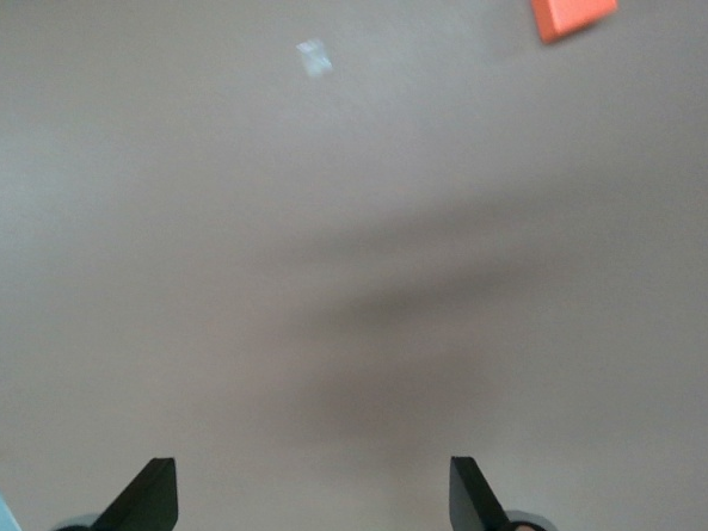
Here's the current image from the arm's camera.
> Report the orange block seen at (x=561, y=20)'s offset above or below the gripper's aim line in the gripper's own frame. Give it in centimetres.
Up by 27.3cm
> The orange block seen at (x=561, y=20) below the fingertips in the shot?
No
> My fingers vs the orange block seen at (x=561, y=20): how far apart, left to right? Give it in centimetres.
Right by 19.6cm
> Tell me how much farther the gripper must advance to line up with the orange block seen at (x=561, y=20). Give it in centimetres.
25.3cm
